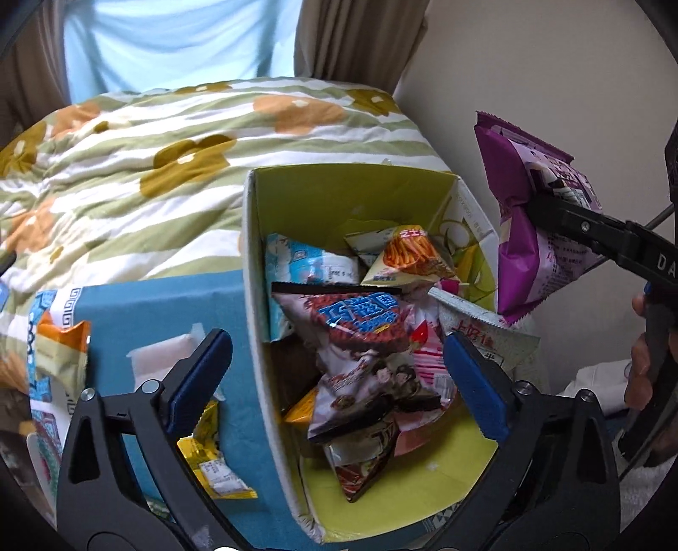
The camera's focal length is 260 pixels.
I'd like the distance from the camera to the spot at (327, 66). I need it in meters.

Approx. 1.027 m

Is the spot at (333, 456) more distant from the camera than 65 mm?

Yes

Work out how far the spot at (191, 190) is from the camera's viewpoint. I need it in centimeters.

Approx. 54.0 cm

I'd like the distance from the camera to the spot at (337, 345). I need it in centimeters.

Approx. 16.4 cm

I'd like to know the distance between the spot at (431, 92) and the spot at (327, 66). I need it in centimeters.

Approx. 51.7 cm

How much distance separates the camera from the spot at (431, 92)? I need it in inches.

Approx. 37.0 in

